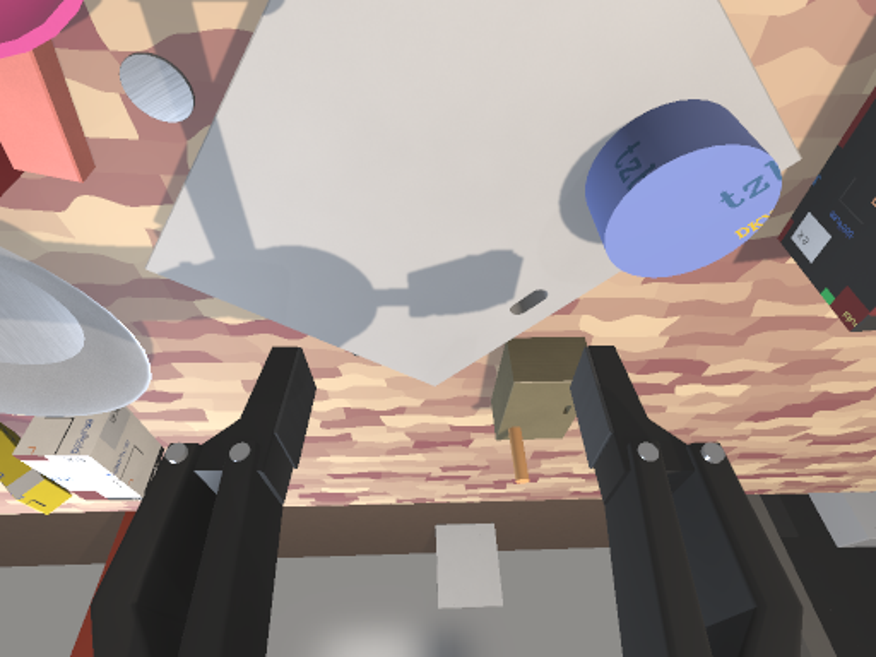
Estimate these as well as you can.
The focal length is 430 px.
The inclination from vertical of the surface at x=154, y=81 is 90 deg.
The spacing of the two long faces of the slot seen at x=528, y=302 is 0.008 m.
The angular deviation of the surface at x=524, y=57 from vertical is 90 deg.
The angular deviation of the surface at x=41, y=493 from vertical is 38 deg.
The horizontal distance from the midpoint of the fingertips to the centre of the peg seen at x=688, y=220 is 0.082 m.
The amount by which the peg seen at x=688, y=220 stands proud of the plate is 0.025 m.
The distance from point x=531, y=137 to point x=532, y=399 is 0.197 m.
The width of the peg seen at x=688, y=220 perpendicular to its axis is 0.050 m.
